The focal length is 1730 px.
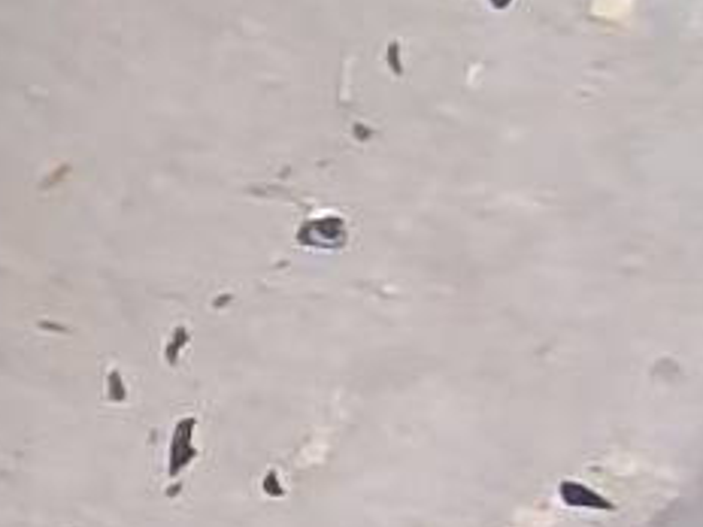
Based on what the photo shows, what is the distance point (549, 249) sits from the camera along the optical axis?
98.2 centimetres

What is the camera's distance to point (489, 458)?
99.5 cm

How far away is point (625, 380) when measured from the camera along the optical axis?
98.5cm

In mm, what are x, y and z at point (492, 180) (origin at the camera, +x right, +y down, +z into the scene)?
(80, -47, 979)

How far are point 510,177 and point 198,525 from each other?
0.876 ft

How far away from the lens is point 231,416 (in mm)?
987

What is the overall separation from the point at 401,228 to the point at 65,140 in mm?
199

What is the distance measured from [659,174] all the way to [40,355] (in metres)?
0.37

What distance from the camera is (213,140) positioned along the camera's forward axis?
979 millimetres

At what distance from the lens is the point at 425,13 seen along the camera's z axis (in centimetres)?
96.7

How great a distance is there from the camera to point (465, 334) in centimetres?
98.9

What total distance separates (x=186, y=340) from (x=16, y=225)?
0.12m

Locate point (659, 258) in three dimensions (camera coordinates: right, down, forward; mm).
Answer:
(174, -3, 979)

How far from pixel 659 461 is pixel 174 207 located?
0.31m

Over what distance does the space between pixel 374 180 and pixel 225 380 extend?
14.2cm

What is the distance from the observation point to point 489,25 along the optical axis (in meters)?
0.97

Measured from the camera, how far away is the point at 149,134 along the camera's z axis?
3.226 ft

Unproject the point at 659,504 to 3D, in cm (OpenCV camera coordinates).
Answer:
(17.4, 13.6, 97.4)
